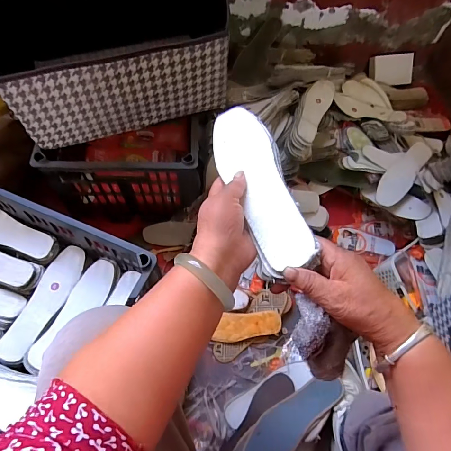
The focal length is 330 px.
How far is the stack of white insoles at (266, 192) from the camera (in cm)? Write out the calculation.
Edges: (226, 111), (293, 267)
Real size ~ 20.2 cm
Size in the image = sqrt((293 - 226)**2 + (267 - 111)**2) = 170 px
Distance from the camera = focal length * real size / size in the image = 330 * 20.2 / 170 = 39.2 cm
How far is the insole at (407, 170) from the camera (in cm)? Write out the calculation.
Edges: (423, 142), (381, 205)
Real size ~ 19.8 cm
Size in the image = sqrt((423 - 381)**2 + (205 - 142)**2) = 76 px
Distance from the camera = focal length * real size / size in the image = 330 * 19.8 / 76 = 86.0 cm
